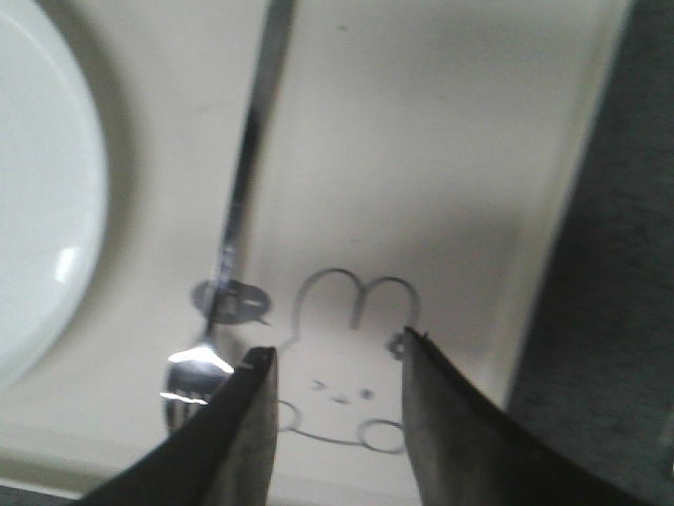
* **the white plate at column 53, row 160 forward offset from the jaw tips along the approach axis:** 9.7 cm
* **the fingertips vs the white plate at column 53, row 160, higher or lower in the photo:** lower
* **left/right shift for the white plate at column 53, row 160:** 11.0 cm left
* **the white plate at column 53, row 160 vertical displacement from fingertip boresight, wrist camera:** 3.0 cm up
